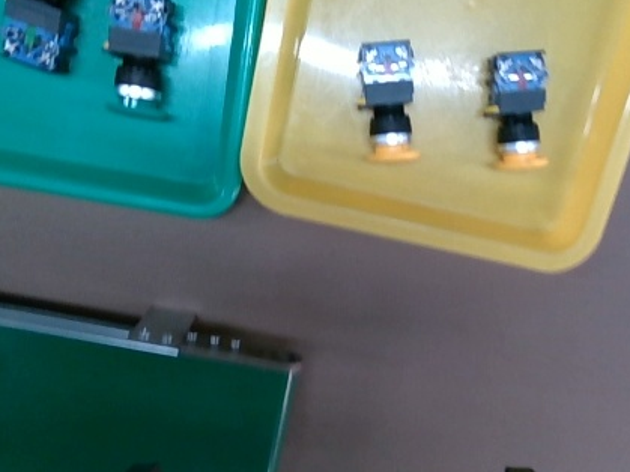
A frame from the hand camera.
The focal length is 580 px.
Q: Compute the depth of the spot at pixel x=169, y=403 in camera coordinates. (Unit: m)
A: 0.40 m
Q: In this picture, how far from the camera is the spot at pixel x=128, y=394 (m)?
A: 0.39 m
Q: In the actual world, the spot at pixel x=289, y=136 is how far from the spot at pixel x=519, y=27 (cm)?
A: 18 cm
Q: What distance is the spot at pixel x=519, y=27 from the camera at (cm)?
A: 41 cm
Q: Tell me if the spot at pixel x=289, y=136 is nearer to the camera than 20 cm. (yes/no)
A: No
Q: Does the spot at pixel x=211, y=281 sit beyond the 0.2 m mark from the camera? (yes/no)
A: Yes
